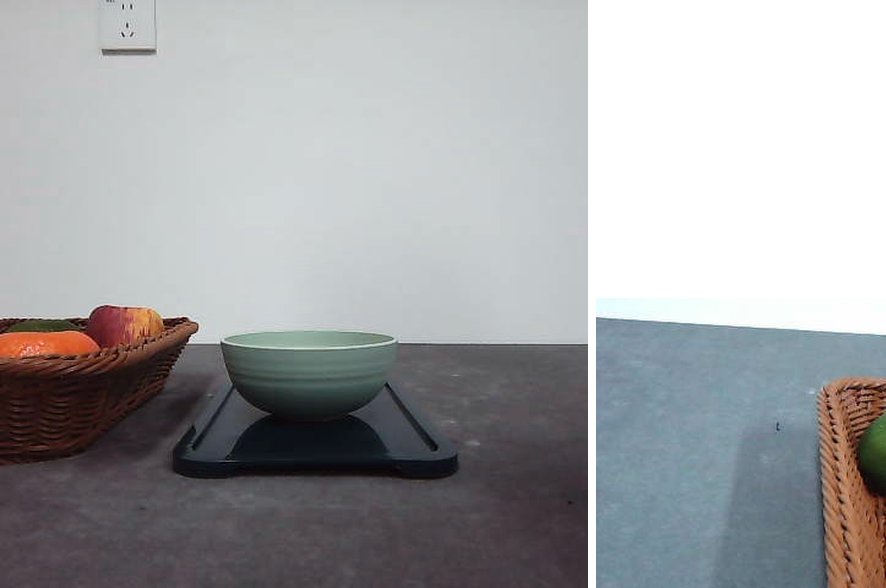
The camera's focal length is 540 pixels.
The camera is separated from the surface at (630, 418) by 19.3 inches.
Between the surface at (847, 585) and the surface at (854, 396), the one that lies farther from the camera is the surface at (854, 396).
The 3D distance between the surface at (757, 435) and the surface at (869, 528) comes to 7.4 inches.
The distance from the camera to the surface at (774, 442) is 17.7 inches.
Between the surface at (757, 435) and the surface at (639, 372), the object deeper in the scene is the surface at (639, 372).
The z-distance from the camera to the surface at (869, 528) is 11.4 inches.
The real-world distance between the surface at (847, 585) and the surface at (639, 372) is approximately 16.8 inches.
